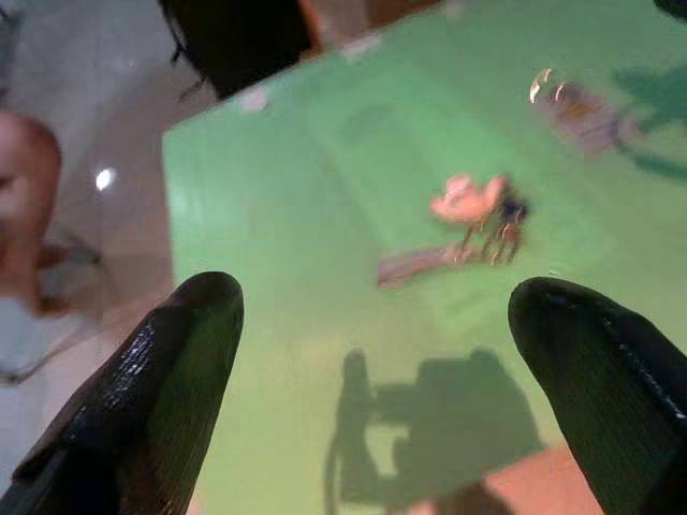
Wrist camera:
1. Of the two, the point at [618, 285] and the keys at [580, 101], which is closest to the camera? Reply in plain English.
The point at [618, 285] is closest.
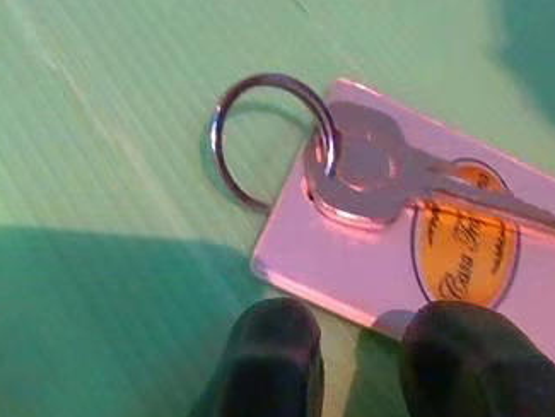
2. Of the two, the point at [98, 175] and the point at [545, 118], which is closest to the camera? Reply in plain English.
The point at [98, 175] is closest.
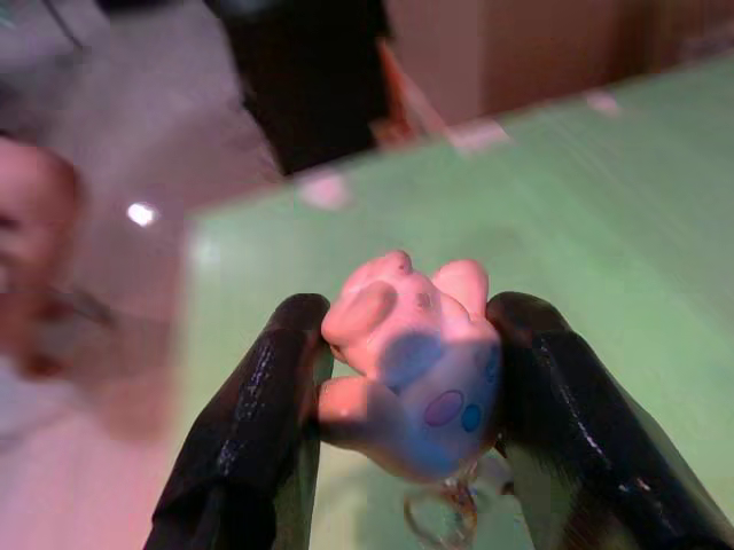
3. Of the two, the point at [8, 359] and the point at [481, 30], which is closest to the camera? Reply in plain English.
The point at [481, 30] is closest.
